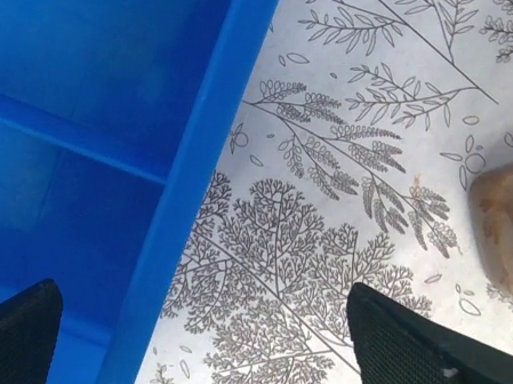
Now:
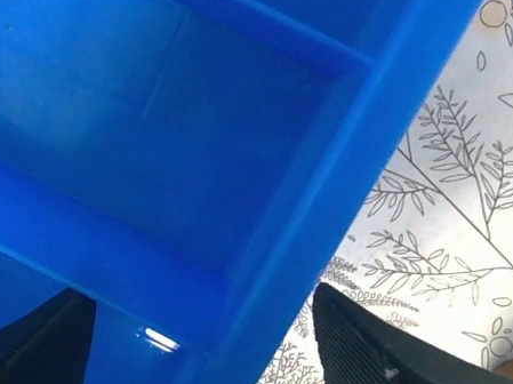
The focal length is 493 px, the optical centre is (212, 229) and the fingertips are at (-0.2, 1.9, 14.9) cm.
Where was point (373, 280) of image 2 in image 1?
[356, 113]
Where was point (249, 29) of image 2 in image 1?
out of view
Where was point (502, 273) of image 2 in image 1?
[467, 93]
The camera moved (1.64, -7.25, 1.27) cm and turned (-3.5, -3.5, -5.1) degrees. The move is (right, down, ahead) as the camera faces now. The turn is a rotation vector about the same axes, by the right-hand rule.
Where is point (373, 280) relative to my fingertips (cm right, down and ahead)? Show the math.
In image 1: (356, 113)
Lens distortion: small
Corrected for the turn = (356, 113) rotated by (3.5, 3.5, 5.1) degrees = (403, 93)
Disparity in y = 93 − 280 = -187 px
Pixels from centre = 93 − 229 = -136 px
Depth = (focal length × move down − pixels from centre × move ahead) / disparity = (493 × (-7.25) − (-136) × 1.27) / (-187) = (-3574.25 − (-172.72)) / (-187) = -3401.53 / (-187) = 18.2 cm
Right of the camera = (x − centre x) × depth / focal length = (373 − 212) × 18.2 / 493 = 5.9 cm
Down from the camera = (y − centre y) × depth / focal length = (280 − 229) × 18.2 / 493 = 1.9 cm
From the fingertips = (right, down, depth) − fingertips = (5.9, 1.9, 18.2) − (-0.2, 1.9, 14.9) = (6.1, 0.0, 3.3) cm
Would the fingertips close on that exact spot? no
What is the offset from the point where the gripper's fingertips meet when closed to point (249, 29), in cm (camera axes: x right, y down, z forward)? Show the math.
In image 1: out of view, so can't triangulate
Depth by eye ≈ 15.6 cm
Right of the camera = (x − centre x) × depth / focal length = (249 − 212) × 15.6 / 493 = 1.2 cm
Down from the camera = (y − centre y) × depth / focal length = (29 − 229) × 15.6 / 493 = -6.3 cm
From the fingertips = (right, down, depth) − fingertips = (1.2, -6.3, 15.6) − (-0.2, 1.9, 14.9) = (1.4, -8.2, 0.7) cm
Would the fingertips close on that exact spot? no
